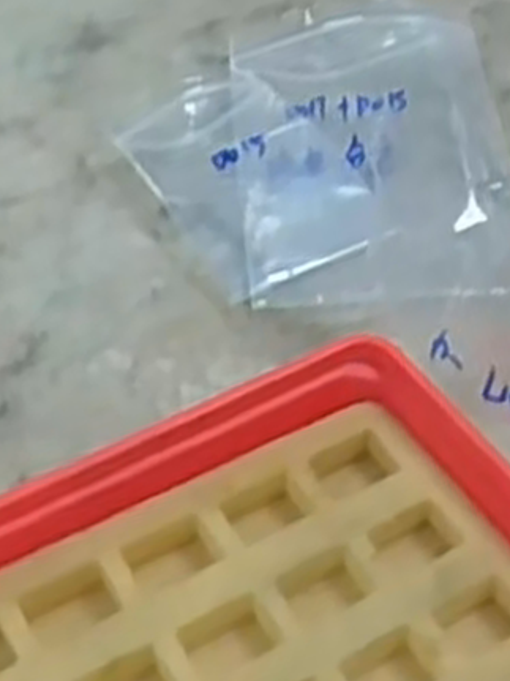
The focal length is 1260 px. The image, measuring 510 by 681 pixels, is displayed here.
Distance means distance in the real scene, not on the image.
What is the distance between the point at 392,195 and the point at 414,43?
0.236ft

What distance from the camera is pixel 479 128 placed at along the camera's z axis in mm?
422

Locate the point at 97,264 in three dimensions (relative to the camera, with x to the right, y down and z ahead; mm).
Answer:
(-47, -23, 383)

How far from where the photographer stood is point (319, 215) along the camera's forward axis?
0.397 m

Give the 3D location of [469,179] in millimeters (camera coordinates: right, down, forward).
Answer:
(70, -53, 408)

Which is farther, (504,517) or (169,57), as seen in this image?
(169,57)

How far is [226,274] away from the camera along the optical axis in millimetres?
379

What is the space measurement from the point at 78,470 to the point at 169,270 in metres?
0.105

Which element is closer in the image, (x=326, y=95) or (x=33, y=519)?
(x=33, y=519)

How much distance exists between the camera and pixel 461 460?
297mm

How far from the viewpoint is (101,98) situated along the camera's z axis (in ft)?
1.456

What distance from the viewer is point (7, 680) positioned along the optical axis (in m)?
0.261

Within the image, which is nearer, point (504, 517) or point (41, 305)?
point (504, 517)

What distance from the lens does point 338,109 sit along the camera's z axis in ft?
1.386

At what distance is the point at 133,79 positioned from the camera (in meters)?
0.453

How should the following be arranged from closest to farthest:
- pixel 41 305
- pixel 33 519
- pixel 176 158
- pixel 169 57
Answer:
pixel 33 519, pixel 41 305, pixel 176 158, pixel 169 57

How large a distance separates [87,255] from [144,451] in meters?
0.107

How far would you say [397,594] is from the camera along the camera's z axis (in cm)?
27.8

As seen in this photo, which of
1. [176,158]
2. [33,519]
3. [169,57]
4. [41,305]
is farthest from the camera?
[169,57]

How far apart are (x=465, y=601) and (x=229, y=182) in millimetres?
177

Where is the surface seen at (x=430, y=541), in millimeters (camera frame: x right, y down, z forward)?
(43, 49, 302)

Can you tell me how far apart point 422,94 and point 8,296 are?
0.158m
